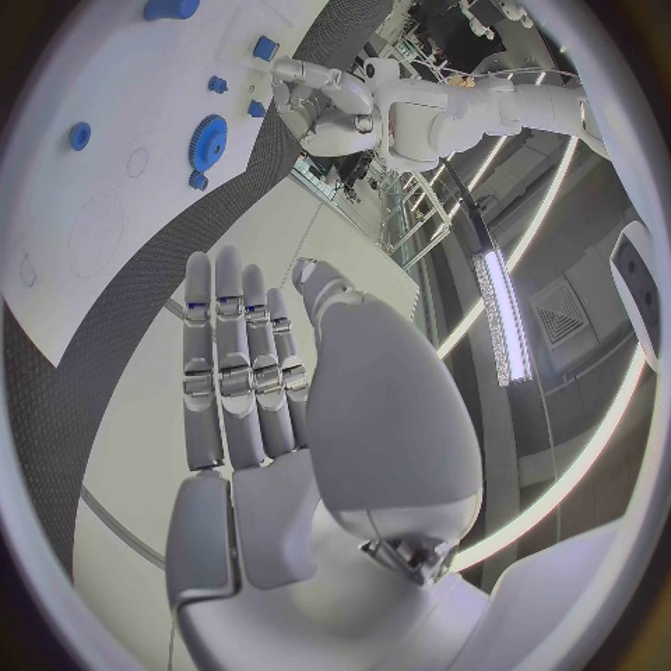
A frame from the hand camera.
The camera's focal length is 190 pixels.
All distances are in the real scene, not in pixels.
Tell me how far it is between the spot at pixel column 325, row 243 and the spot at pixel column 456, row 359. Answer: 1.96 metres.
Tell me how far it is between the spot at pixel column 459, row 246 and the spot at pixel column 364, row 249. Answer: 2.01 metres.
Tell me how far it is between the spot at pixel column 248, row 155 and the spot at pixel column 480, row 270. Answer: 0.73 metres.
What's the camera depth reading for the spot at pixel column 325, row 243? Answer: 1.31 metres.
